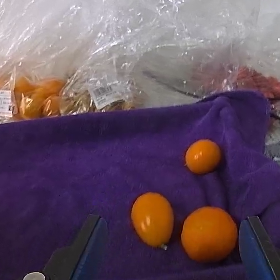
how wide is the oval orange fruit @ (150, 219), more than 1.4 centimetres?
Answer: yes
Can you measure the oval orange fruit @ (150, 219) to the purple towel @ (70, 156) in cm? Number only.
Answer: 14.1
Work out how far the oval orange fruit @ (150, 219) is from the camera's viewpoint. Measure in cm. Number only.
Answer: 21.6
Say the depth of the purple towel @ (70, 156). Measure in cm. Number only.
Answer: 31.2
